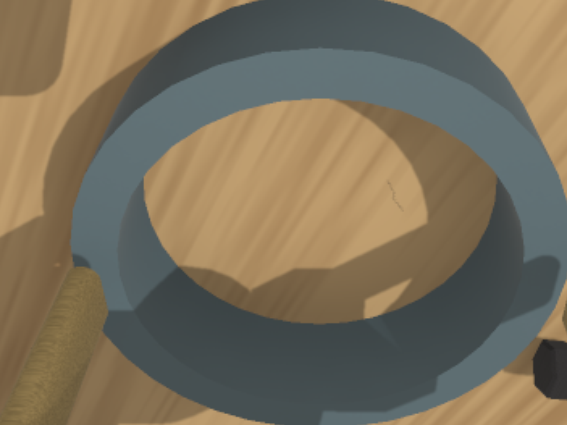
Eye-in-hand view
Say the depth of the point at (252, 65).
4.2 inches
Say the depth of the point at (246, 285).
6.6 inches
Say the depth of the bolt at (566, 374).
6.6 inches
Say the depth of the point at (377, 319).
6.8 inches
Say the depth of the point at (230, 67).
4.2 inches
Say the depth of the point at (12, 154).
5.8 inches
